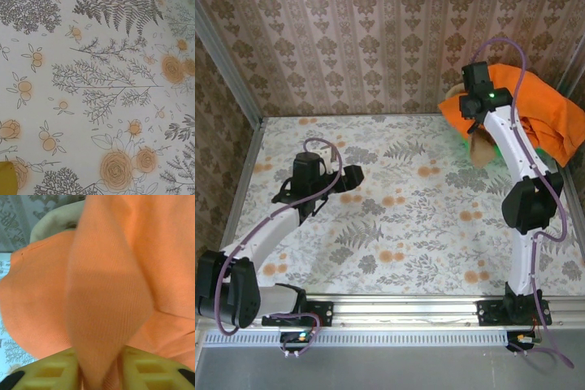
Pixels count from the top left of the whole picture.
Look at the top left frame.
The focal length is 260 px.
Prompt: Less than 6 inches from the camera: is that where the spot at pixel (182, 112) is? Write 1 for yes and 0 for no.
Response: 0

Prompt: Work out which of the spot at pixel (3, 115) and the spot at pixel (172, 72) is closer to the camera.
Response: spot at pixel (3, 115)

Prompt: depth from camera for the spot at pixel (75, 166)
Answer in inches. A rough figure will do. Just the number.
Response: 10

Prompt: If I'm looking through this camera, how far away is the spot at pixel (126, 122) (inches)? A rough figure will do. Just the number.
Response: 12

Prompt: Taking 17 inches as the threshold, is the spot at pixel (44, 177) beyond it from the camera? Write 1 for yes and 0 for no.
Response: 0

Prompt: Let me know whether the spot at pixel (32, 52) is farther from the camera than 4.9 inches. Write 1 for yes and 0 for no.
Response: 1

